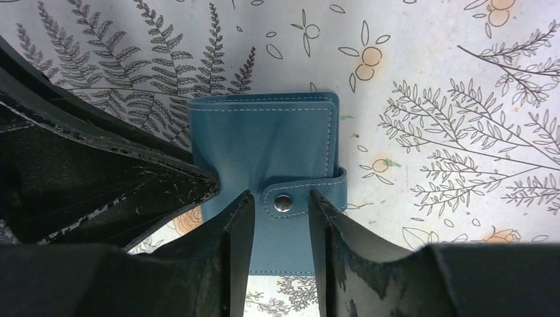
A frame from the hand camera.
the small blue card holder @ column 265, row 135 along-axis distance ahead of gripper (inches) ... 0.7
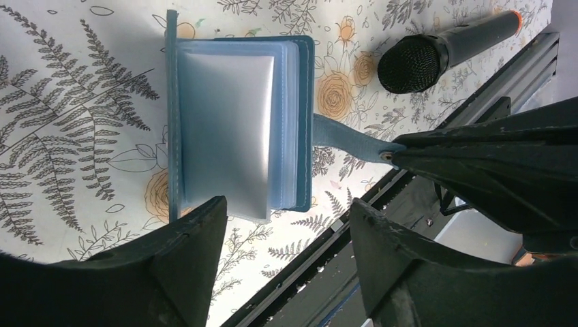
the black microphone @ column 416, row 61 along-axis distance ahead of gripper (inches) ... 5.2
